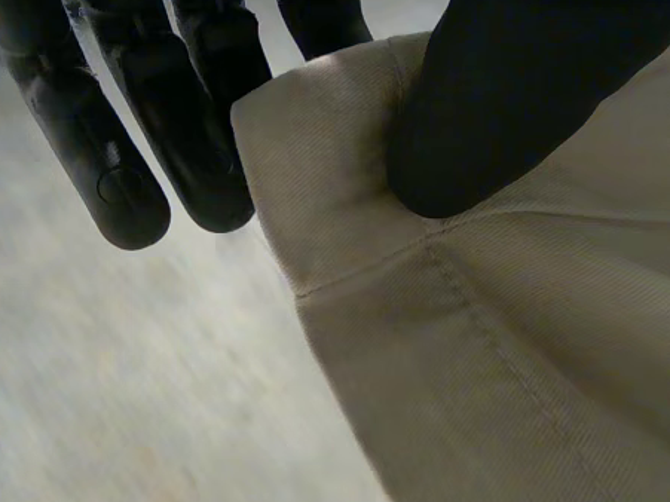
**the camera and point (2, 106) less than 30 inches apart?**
no

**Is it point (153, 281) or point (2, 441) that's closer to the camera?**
point (2, 441)

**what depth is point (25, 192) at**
39.7 inches

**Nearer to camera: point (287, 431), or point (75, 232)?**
point (287, 431)

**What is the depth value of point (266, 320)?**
33.4 inches

